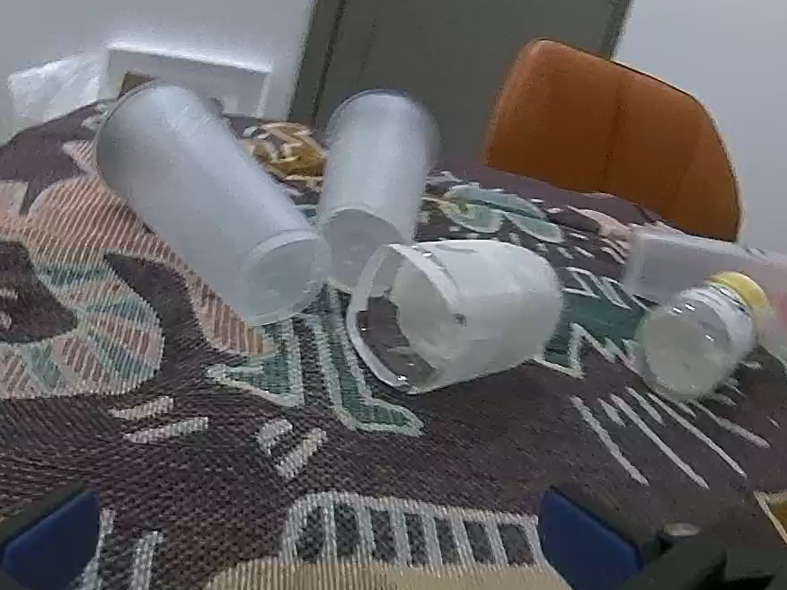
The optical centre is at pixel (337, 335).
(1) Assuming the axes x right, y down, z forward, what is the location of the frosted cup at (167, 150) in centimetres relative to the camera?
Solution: (-8.4, -9.7, 34.7)
